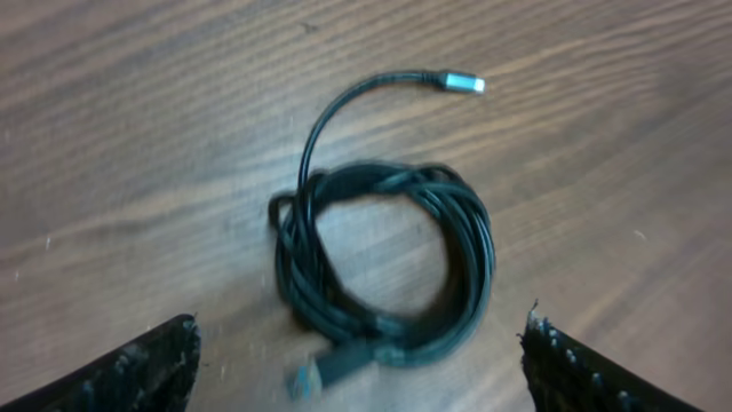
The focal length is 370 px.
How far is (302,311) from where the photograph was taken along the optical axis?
0.643 ft

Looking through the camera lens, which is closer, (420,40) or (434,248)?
(434,248)

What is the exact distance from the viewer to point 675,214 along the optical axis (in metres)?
0.256

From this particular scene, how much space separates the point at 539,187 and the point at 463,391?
13.3 cm

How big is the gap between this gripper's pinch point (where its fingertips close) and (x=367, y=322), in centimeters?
10.9

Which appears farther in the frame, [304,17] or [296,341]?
[304,17]

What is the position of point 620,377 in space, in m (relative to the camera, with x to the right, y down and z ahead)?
(0.045, 0.030, 0.065)

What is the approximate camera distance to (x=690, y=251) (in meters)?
0.253

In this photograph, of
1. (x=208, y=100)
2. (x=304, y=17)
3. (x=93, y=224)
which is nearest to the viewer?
(x=93, y=224)

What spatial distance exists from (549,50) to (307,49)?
0.170 metres

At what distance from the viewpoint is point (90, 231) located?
0.185 metres

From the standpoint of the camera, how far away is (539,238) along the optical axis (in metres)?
0.232

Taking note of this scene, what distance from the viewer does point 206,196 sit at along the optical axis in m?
0.198

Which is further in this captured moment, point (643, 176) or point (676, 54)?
point (676, 54)

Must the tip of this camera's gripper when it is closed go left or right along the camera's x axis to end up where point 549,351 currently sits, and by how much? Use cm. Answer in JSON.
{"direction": "right", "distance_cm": 4.2}

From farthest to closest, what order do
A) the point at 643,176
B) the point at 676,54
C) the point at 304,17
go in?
the point at 676,54 > the point at 643,176 > the point at 304,17

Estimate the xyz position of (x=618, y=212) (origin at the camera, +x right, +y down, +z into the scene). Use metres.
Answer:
(0.168, 0.004, 0.247)

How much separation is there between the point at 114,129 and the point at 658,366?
35.0 centimetres

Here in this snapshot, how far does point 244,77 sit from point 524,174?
0.182m

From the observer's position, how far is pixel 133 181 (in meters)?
0.193

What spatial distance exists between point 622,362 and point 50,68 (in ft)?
1.212

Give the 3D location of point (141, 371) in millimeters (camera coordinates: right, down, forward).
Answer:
(-44, 32, 71)

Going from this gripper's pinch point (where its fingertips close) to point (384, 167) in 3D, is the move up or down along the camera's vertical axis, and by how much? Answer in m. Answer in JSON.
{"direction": "up", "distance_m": 0.056}

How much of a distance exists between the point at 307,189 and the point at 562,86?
0.629 feet

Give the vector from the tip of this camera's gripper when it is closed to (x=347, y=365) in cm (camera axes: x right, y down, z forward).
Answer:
(-1.0, 5.1, 10.1)

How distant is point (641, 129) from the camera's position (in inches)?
10.37

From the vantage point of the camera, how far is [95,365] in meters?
0.066
